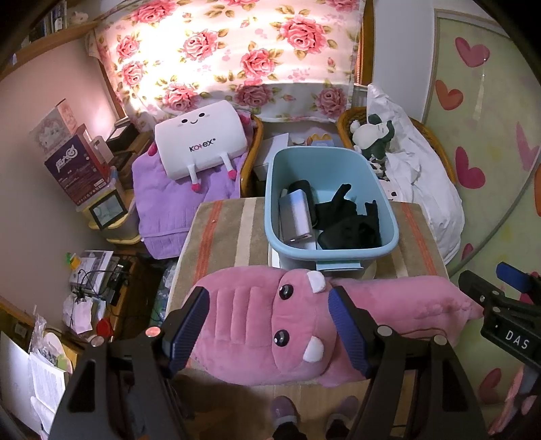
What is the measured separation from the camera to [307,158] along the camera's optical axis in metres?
0.547

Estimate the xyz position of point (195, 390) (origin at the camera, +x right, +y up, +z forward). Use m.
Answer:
(-0.399, -0.868, 0.873)

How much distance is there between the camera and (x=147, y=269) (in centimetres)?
89.2

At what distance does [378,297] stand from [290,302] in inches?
5.65

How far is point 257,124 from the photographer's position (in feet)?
2.916

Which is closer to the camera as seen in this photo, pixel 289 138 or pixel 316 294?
pixel 316 294

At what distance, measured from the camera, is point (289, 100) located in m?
0.911

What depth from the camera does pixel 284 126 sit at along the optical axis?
1.052 metres

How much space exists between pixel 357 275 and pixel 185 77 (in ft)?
3.820

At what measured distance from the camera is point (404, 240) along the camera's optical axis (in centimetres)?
49.2

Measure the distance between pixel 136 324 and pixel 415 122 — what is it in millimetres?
1781

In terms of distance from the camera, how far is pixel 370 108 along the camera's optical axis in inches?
32.19

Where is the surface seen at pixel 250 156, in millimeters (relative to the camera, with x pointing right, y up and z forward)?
(-68, 316, 807)

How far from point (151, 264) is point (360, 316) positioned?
1055 millimetres

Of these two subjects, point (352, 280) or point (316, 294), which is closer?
point (316, 294)

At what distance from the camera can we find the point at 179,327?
79 mm

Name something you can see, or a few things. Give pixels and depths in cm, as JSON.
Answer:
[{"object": "light blue basket", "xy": [335, 252], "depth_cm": 32.1}, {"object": "green plush", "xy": [372, 132], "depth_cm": 75.6}, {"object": "striped table", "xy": [230, 234], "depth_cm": 56.0}, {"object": "long pink plush toy", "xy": [406, 298], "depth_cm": 26.4}, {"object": "white smiling cushion", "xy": [200, 146], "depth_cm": 75.2}, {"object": "silver power bank", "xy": [294, 217], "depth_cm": 49.2}]

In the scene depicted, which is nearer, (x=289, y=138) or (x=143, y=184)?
(x=143, y=184)
